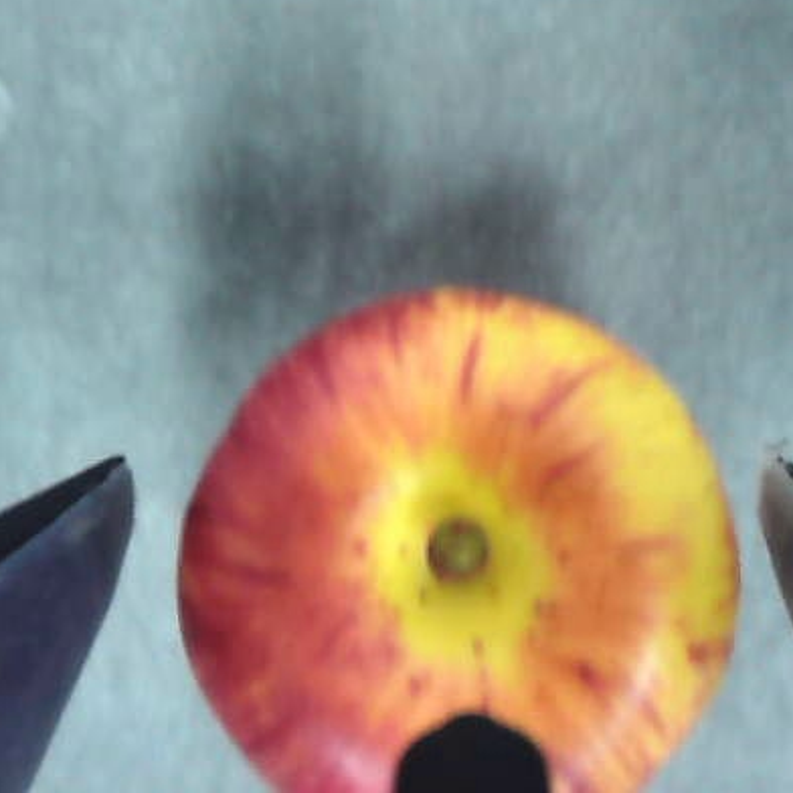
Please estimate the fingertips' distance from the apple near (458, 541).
26 mm
